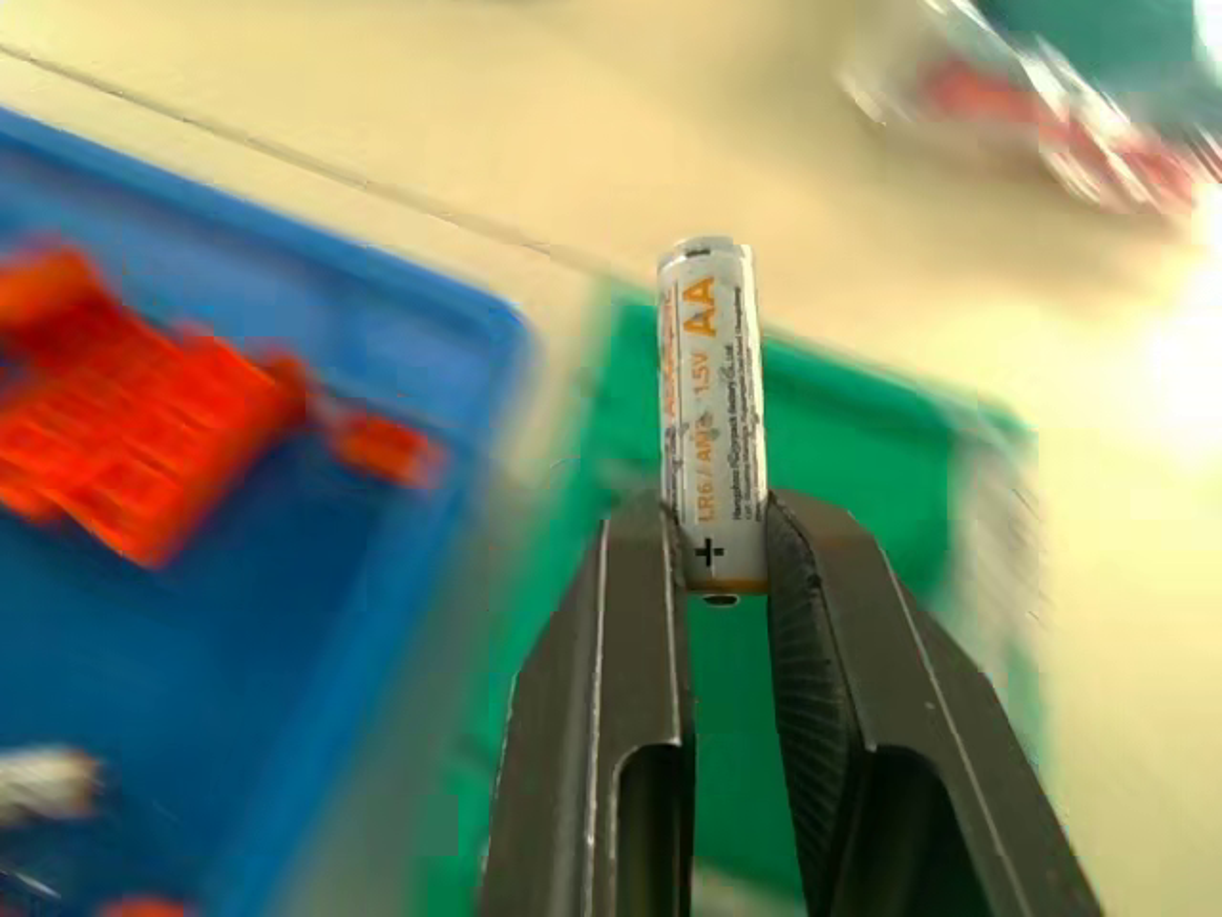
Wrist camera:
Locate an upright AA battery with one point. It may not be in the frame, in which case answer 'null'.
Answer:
<707, 409>
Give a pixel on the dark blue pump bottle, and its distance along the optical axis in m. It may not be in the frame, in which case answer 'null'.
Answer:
null
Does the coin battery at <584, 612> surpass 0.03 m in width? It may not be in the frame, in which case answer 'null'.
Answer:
null
